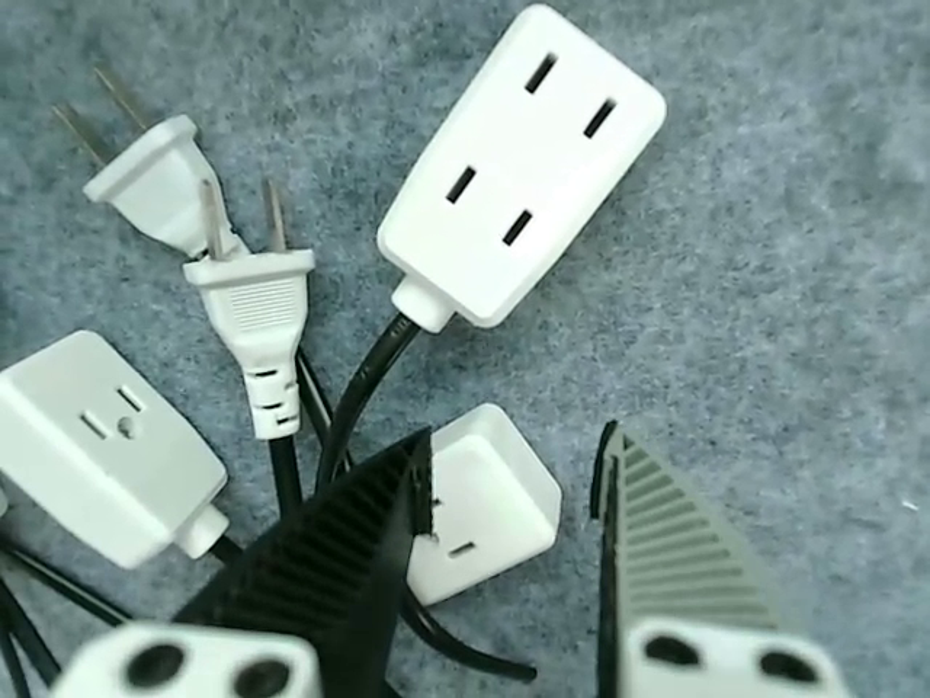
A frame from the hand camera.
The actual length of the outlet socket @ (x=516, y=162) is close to 2 inches.
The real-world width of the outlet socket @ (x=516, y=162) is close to 1 inch.
